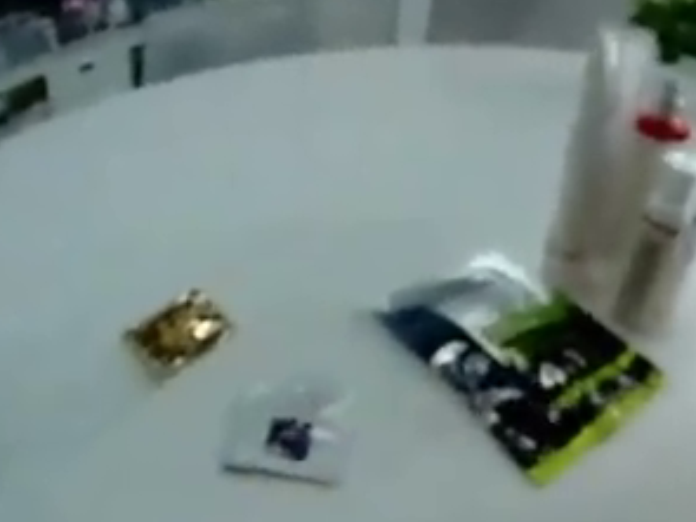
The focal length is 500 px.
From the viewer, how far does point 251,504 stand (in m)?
0.21

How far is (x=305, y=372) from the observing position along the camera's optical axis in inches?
10.95

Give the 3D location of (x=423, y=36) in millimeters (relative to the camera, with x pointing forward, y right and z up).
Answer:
(2840, 370, 1382)

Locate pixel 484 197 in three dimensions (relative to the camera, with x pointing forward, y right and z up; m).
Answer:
(0.452, 0.124, 0.061)

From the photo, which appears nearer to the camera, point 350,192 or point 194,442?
point 194,442

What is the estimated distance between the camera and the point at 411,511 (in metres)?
0.20

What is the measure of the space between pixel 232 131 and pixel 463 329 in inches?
18.49

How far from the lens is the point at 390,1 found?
1888mm

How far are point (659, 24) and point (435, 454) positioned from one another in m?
1.02

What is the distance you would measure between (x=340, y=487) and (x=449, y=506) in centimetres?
5.1

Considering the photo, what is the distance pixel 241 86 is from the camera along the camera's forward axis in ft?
2.83

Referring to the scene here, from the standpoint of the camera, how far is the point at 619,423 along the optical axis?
22.8 cm

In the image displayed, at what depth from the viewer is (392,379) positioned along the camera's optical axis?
27.0 centimetres

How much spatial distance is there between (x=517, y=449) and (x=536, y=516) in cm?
3.7

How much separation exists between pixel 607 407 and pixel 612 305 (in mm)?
94

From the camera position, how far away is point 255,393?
267 millimetres

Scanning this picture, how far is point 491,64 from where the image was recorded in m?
1.03

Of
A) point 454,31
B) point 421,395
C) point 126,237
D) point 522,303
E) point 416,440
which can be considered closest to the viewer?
point 416,440

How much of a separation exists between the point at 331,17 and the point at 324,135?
1541mm

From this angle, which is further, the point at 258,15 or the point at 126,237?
the point at 258,15

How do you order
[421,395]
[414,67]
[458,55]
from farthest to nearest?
[458,55] → [414,67] → [421,395]

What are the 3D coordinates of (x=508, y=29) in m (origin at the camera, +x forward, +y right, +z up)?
(2.806, 0.885, 1.490)

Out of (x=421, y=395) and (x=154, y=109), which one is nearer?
(x=421, y=395)
